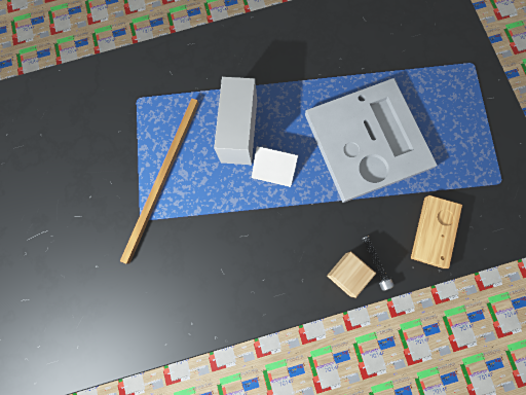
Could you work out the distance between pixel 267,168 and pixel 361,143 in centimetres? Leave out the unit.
14.9
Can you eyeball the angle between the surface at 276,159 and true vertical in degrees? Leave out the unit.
49
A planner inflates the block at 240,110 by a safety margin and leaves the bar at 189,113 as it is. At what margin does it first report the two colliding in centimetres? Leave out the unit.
4.7
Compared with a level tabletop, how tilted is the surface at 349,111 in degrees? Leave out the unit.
0
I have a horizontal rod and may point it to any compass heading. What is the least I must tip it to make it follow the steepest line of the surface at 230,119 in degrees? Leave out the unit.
0
